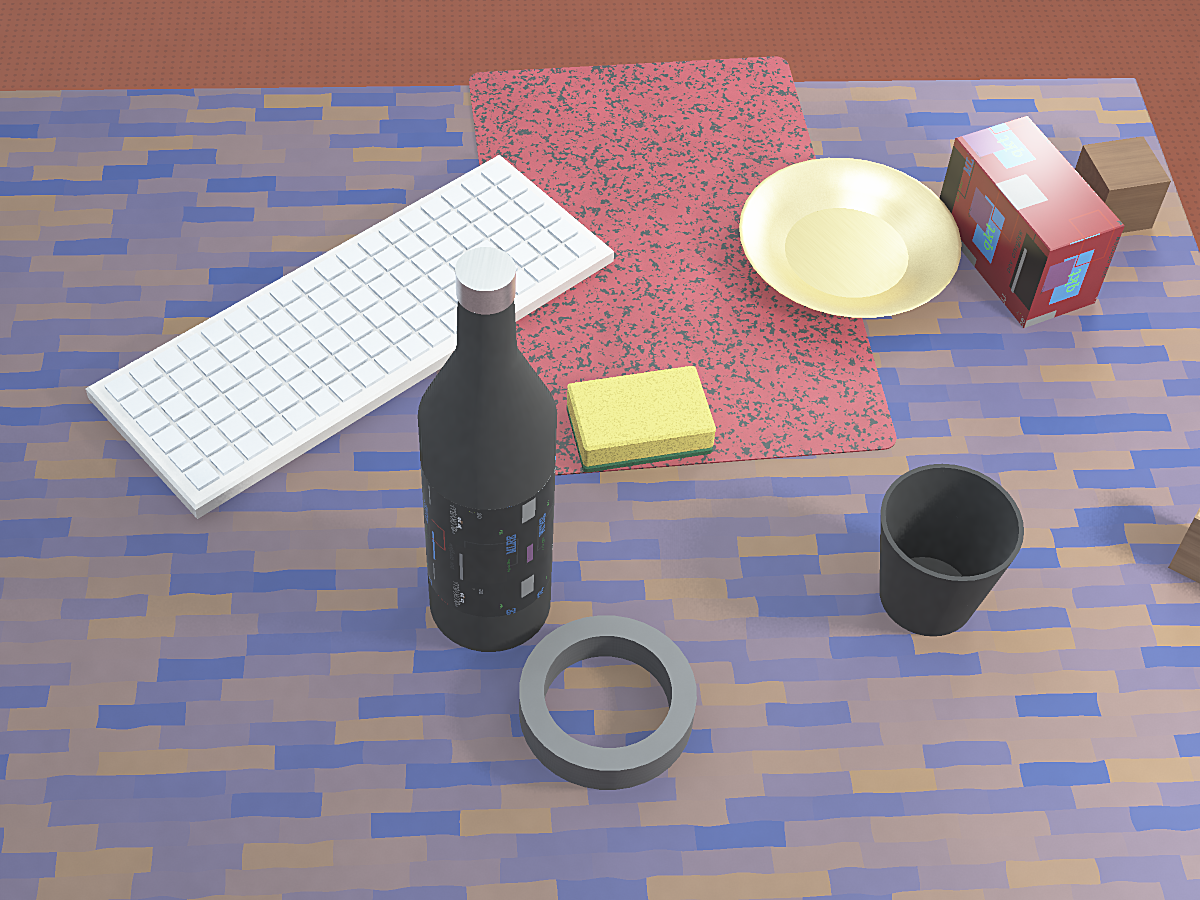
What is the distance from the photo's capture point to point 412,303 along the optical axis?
1.247 metres

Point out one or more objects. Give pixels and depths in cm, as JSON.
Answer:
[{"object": "sponge", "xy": [640, 419], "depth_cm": 117.9}, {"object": "plate", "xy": [850, 237], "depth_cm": 132.2}]

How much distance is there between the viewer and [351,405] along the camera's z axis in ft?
3.915

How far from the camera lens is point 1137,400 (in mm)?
1244

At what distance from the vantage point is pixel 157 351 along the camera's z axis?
121.5 cm

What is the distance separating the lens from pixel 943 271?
1285mm

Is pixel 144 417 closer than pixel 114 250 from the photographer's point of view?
Yes

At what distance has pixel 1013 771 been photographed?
1064 millimetres

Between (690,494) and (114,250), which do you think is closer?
(690,494)

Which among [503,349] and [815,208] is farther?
[815,208]

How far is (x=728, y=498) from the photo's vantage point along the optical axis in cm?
117.8

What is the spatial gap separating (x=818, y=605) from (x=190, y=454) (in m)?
0.415

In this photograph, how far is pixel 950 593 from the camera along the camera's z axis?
3.485 feet

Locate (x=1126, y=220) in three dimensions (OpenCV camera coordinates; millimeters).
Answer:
(392, -171, 1334)

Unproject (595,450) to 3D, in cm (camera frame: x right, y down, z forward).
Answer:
(-0.3, 0.0, 116.6)

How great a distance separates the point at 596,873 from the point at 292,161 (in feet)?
2.021

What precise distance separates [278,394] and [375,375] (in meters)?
0.066

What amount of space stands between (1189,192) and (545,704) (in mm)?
1730
